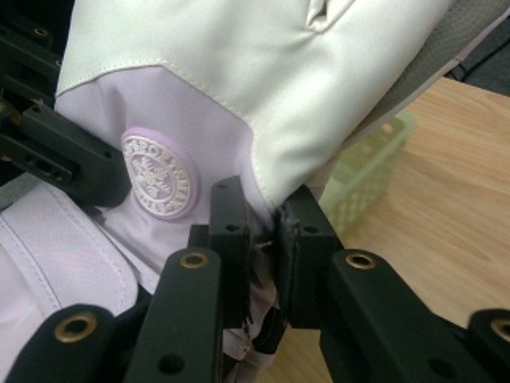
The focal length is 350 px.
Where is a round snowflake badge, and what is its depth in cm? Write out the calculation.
Location: (163, 173)
Opposite edges: (150, 129), (174, 217)
Size in pixels = sqrt((174 - 150)^2 + (217 - 129)^2) = 91 px
Real size ≈ 2.5 cm
Distance from the camera = focal length * real size / size in pixels = 350 * 2.5 / 91 = 9.6 cm
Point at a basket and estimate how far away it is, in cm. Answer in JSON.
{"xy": [360, 177], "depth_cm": 25.8}
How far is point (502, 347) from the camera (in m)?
0.051
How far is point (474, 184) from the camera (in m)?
0.311
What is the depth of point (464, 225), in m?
0.289
